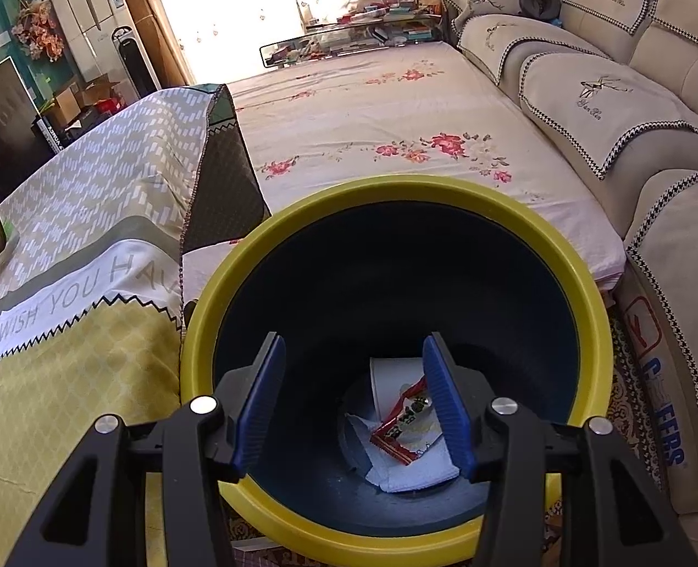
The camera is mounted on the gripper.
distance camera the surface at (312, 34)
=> Approximately 191.2 cm.
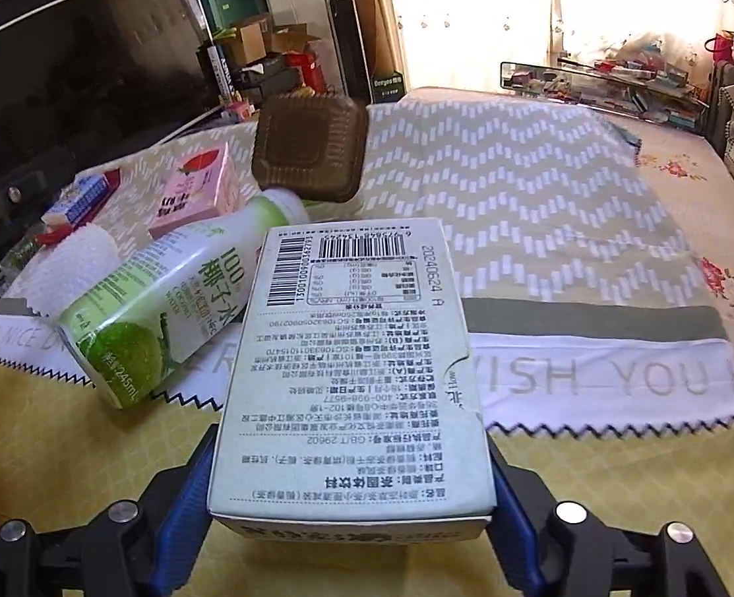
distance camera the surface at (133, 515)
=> Approximately 6.2 cm.
